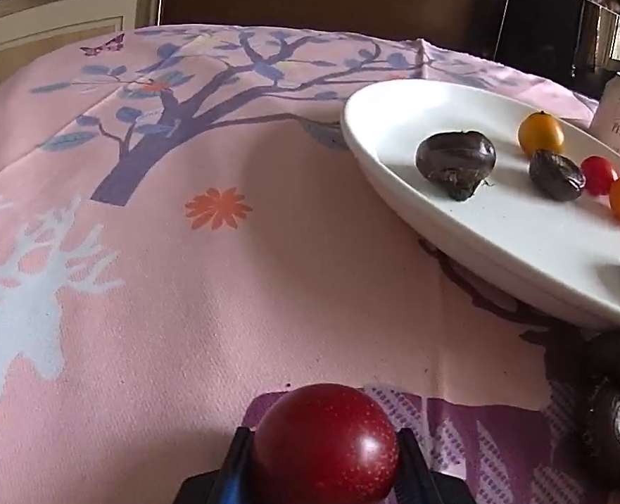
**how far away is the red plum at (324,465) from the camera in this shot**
approximately 9.0 cm

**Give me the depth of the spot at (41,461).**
approximately 10.6 cm

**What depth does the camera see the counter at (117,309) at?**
approximately 15.7 cm

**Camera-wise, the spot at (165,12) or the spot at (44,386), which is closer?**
the spot at (44,386)

